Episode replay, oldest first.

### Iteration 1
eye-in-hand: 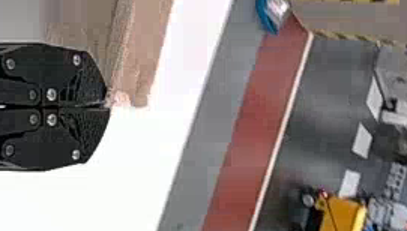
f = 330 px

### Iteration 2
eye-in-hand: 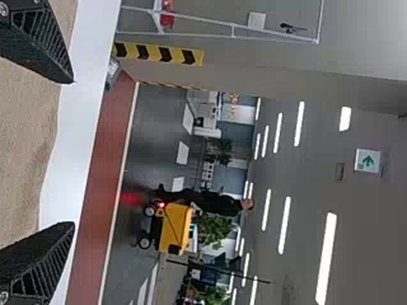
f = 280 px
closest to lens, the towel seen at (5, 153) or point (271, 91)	The towel seen at (5, 153).
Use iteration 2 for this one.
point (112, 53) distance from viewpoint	2.24m.
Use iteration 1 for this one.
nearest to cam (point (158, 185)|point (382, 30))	Point (158, 185).
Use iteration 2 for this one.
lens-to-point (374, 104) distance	2.58m.
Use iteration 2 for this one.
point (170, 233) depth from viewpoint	4.22m.
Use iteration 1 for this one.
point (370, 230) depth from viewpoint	8.11m.
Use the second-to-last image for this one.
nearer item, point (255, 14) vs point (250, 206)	Point (255, 14).
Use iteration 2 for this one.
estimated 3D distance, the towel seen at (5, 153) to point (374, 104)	2.91m.
